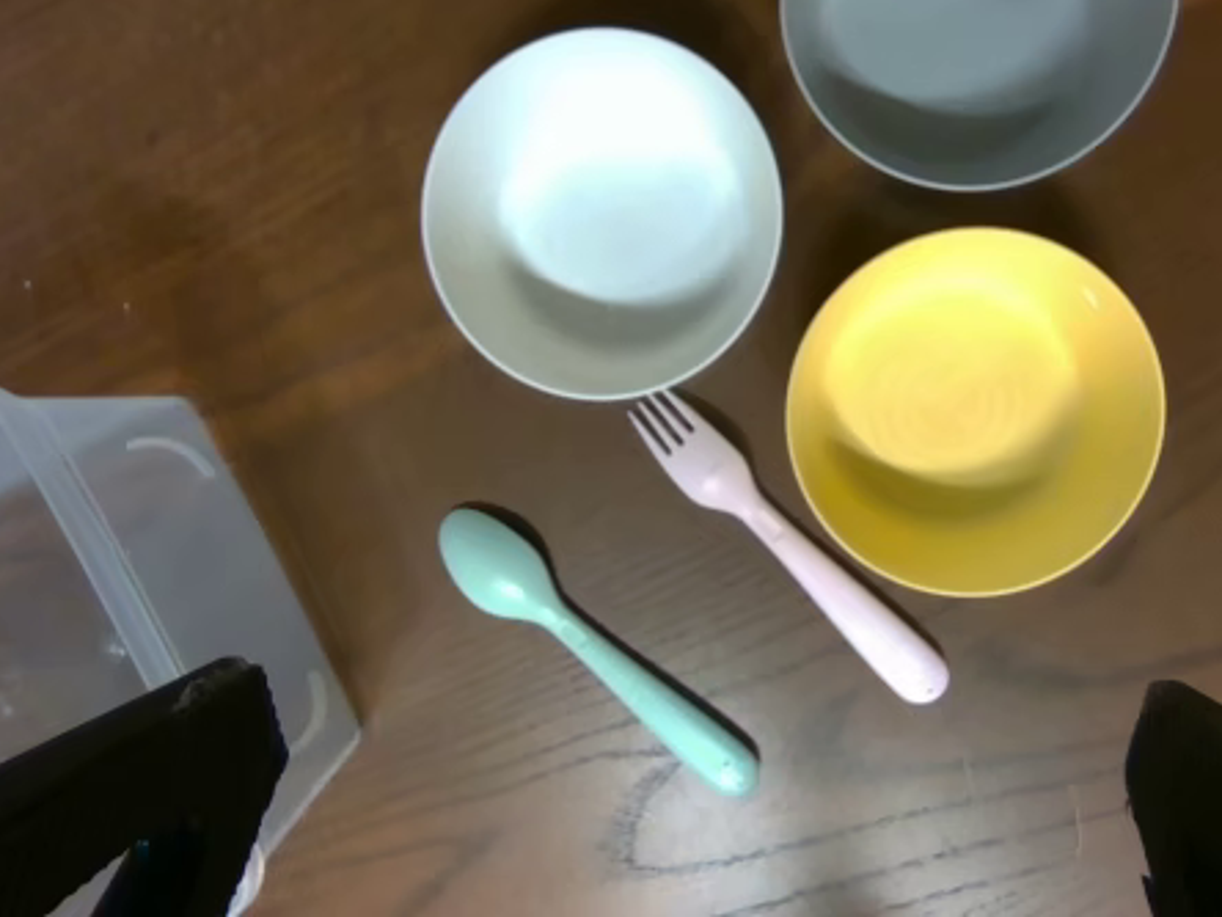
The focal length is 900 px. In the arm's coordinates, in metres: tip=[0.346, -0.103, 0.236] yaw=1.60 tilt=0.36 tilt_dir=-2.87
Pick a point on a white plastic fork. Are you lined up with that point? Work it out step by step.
White plastic fork: at (694, 452)
Going straight down, the gripper lands at: (755, 461)
Offset right in the picture ≈ -0.022 m
Offset up in the picture ≈ 0.004 m
Picture right, in the arm's axes = (cos(yaw), sin(yaw)) = (cos(1.60), sin(1.60)) = (-0.029, 1.000)
Picture up, in the arm's axes = (-sin(yaw), cos(yaw)) = (-1.000, -0.029)
Move = offset right × picture right + offset up × picture up = -0.022 × (-0.029, 1.000) + 0.004 × (-1.000, -0.029) = (-0.003, -0.022) m
New position = tip + move = (0.346, -0.103) + (-0.003, -0.022) = (0.343, -0.125) m
Length of the move = √((-0.003)² + (-0.022)²) = 0.022 m
Lined up (within 0.02 m)? 0.022 ≥ 0.02, so no
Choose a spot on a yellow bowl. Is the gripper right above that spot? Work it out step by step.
Yellow bowl: at (978, 378)
Going straight down, the gripper lands at: (755, 461)
Offset right in the picture ≈ 0.082 m
Offset up in the picture ≈ 0.032 m
Picture right, in the arm's axes = (cos(yaw), sin(yaw)) = (cos(1.60), sin(1.60)) = (-0.029, 1.000)
Picture up, in the arm's axes = (-sin(yaw), cos(yaw)) = (-1.000, -0.029)
Move = offset right × picture right + offset up × picture up = 0.082 × (-0.029, 1.000) + 0.032 × (-1.000, -0.029) = (-0.034, 0.081) m
New position = tip + move = (0.346, -0.103) + (-0.034, 0.081) = (0.312, -0.022) m
Length of the move = √((-0.034)² + 0.081²) = 0.088 m
Lined up (within 0.02 m)? 0.088 ≥ 0.02, so no
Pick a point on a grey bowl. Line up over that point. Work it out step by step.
Grey bowl: at (978, 34)
Going straight down, the gripper lands at: (755, 461)
Offset right in the picture ≈ 0.079 m
Offset up in the picture ≈ 0.154 m
Picture right, in the arm's axes = (cos(yaw), sin(yaw)) = (cos(1.60), sin(1.60)) = (-0.029, 1.000)
Picture up, in the arm's axes = (-sin(yaw), cos(yaw)) = (-1.000, -0.029)
Move = offset right × picture right + offset up × picture up = 0.079 × (-0.029, 1.000) + 0.154 × (-1.000, -0.029) = (-0.156, 0.075) m
New position = tip + move = (0.346, -0.103) + (-0.156, 0.075) = (0.190, -0.028) m
Length of the move = √((-0.156)² + 0.075²) = 0.173 m
Lined up to begin with (within 0.02 m)? 0.173 ≥ 0.02, so no
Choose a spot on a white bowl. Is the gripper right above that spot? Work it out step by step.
White bowl: at (604, 202)
Going straight down, the gripper lands at: (755, 461)
Offset right in the picture ≈ -0.057 m
Offset up in the picture ≈ 0.097 m
Picture right, in the arm's axes = (cos(yaw), sin(yaw)) = (cos(1.60), sin(1.60)) = (-0.029, 1.000)
Picture up, in the arm's axes = (-sin(yaw), cos(yaw)) = (-1.000, -0.029)
Move = offset right × picture right + offset up × picture up = -0.057 × (-0.029, 1.000) + 0.097 × (-1.000, -0.029) = (-0.095, -0.060) m
New position = tip + move = (0.346, -0.103) + (-0.095, -0.060) = (0.251, -0.163) m
Length of the move = √((-0.095)² + (-0.060)²) = 0.112 m
Lined up (within 0.02 m)? 0.112 ≥ 0.02, so no
